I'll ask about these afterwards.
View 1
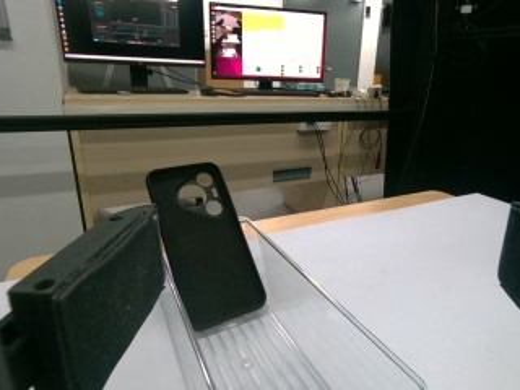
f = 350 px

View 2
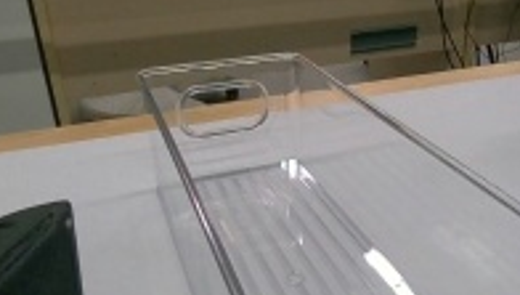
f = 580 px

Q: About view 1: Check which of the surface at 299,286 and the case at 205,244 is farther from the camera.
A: The case at 205,244
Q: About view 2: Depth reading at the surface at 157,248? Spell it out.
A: One foot
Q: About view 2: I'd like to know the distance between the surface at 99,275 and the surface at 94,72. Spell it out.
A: Four feet
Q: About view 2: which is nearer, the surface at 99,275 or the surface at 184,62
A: The surface at 99,275
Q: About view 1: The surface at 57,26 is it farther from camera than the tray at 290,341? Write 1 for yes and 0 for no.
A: 1
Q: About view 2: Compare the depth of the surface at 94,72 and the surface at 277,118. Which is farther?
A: The surface at 94,72
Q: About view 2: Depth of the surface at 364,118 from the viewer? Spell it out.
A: One foot
